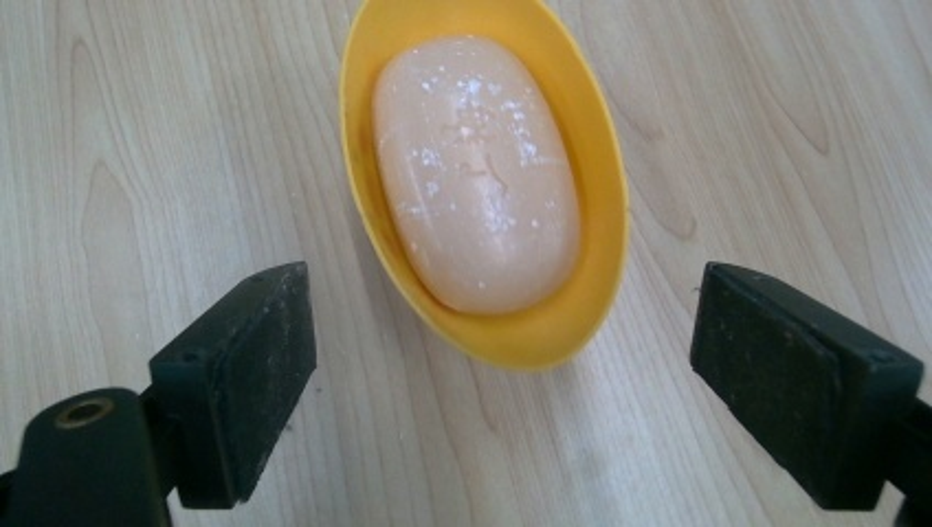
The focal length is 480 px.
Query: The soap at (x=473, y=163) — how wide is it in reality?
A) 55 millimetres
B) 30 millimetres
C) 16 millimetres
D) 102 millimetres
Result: A) 55 millimetres
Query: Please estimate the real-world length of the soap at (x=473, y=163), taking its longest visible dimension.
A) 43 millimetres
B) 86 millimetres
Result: B) 86 millimetres
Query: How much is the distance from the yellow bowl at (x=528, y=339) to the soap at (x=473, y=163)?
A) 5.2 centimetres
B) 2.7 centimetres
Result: A) 5.2 centimetres
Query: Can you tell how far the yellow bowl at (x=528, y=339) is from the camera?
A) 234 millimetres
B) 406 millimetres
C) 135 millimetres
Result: C) 135 millimetres
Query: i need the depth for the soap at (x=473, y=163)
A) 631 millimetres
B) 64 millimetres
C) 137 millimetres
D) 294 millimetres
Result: C) 137 millimetres
